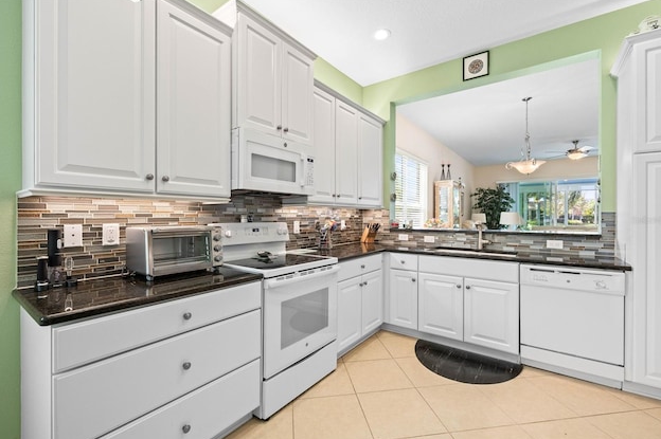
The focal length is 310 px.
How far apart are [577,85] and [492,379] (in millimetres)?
3780

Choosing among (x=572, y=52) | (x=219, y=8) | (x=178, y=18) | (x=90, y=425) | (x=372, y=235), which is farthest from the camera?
(x=372, y=235)

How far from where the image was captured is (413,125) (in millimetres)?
5273

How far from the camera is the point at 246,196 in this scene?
8.30 ft

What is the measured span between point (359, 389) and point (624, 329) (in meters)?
1.87

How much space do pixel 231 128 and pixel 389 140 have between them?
7.53ft

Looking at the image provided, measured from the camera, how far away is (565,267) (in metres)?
2.30

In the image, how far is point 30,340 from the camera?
4.30ft

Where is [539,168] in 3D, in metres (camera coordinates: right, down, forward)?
(5.33, -1.29, 7.85)

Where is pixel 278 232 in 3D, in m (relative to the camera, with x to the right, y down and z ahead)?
(-0.45, 0.11, 2.65)

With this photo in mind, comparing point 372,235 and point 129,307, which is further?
point 372,235

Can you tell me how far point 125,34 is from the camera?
149cm

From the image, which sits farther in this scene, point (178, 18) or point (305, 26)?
point (305, 26)

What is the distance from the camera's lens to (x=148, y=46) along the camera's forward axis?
5.17ft

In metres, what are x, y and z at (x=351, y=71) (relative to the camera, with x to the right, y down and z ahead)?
(0.24, -1.69, 3.53)

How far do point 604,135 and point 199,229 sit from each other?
3176 mm

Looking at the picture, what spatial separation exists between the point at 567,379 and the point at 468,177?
6793 millimetres

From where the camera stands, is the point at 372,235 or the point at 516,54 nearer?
the point at 516,54

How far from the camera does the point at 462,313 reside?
2.74 metres

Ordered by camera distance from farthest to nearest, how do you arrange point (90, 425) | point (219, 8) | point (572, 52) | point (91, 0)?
point (572, 52) > point (219, 8) > point (91, 0) > point (90, 425)

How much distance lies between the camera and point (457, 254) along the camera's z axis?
2.79m

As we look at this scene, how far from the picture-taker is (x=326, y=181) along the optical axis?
9.53 feet

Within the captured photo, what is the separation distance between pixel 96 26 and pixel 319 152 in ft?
5.69
